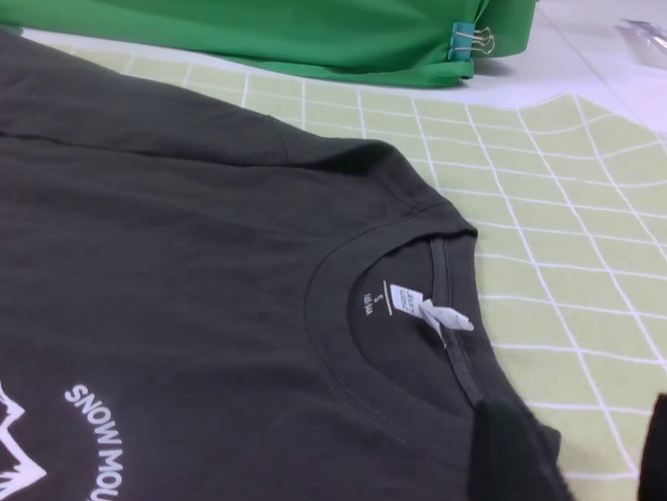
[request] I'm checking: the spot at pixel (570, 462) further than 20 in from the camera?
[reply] no
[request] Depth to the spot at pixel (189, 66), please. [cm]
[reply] ~58.7 cm
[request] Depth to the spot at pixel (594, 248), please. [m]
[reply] ~0.441 m
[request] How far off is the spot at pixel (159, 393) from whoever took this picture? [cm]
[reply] ~29.7 cm
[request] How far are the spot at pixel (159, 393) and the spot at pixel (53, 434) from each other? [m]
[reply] ~0.044 m
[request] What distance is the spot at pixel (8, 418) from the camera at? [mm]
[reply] ~276 mm
